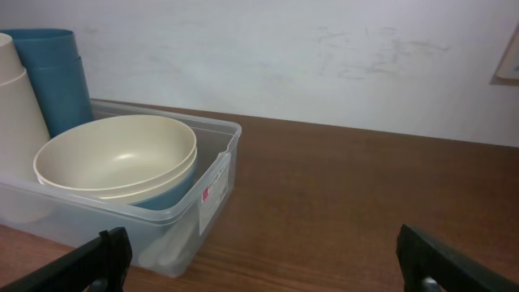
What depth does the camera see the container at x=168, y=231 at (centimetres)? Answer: 22.4
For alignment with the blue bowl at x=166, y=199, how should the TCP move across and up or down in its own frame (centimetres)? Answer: left: 9.9; down: 10.1
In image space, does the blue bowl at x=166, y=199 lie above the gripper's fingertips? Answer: yes
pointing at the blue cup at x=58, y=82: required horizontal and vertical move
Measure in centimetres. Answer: left: 24.3; up: 0.9
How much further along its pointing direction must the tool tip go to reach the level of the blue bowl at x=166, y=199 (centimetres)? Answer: 16.1
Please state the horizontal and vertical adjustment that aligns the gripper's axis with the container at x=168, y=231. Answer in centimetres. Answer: left: 7.7; down: 8.9
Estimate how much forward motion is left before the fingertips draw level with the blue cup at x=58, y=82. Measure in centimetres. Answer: 24.6
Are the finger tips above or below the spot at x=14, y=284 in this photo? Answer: above
